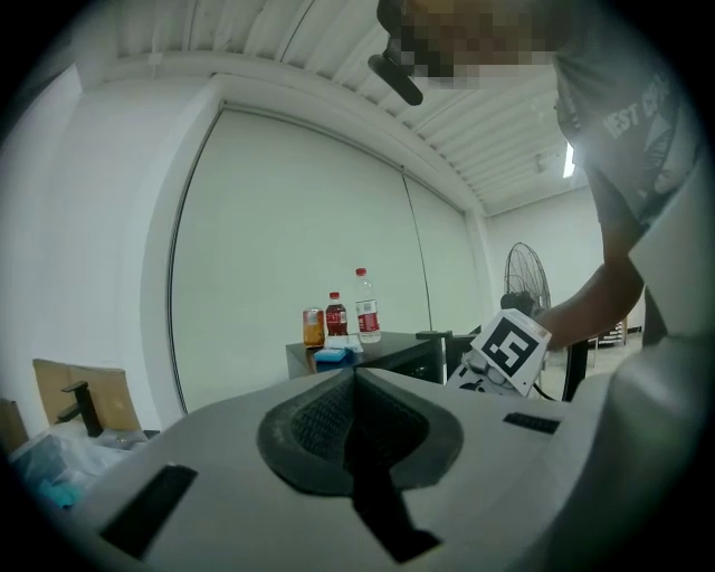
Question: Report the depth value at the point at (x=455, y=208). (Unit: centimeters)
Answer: 249.2 centimeters

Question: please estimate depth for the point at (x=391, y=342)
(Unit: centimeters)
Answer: 45.8 centimeters

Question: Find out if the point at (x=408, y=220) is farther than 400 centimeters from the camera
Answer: no

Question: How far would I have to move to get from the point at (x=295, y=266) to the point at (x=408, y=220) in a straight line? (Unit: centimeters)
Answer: 115.5 centimeters

